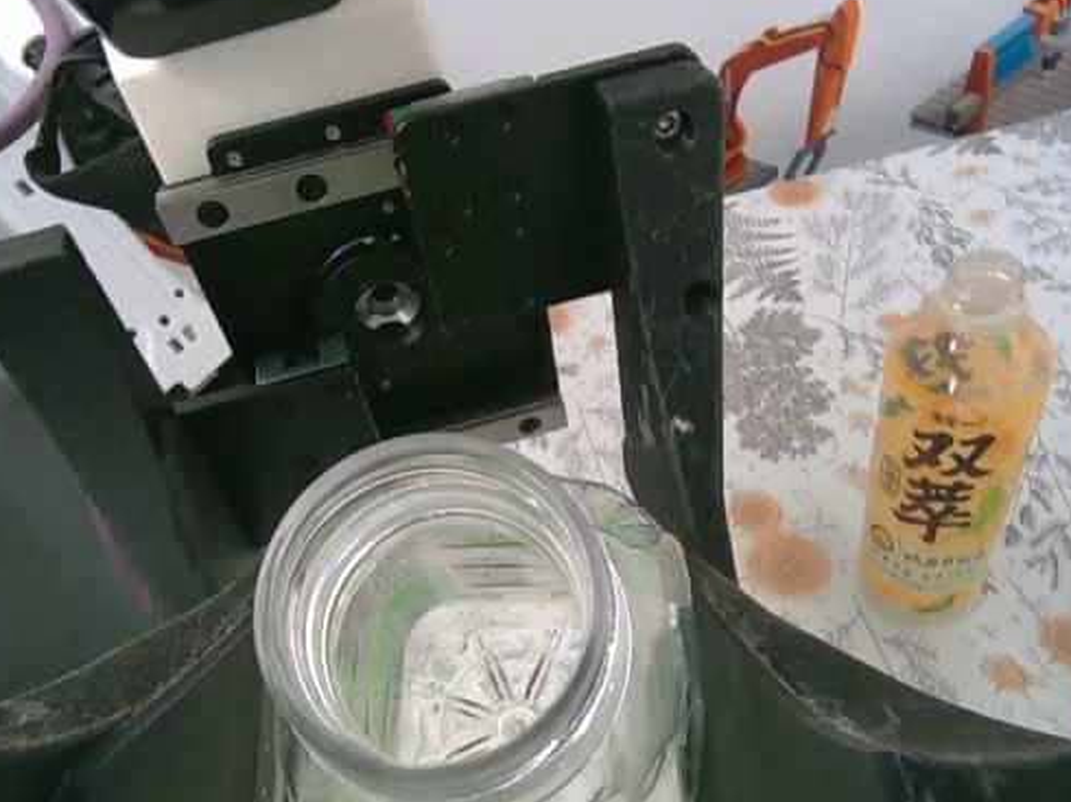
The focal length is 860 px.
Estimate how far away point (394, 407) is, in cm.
19.1
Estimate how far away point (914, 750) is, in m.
0.06
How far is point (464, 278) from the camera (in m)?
0.17
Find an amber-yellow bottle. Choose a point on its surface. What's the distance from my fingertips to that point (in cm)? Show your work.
Where the fingertips would meet: pixel (492, 562), depth ≈ 14.9 cm
Amber-yellow bottle: pixel (971, 361), depth ≈ 32.7 cm
Forward = object depth - fingertip depth = 32.7 - 14.9 = 17.8 cm
Right of the fingertips ≈ 18.1 cm
Down from the fingertips ≈ -5.3 cm
Straight-line distance = sqrt(forward^2 + right^2 + down^2) = sqrt(17.8^2 + 18.1^2 + (-5.3)^2) = 25.9 cm
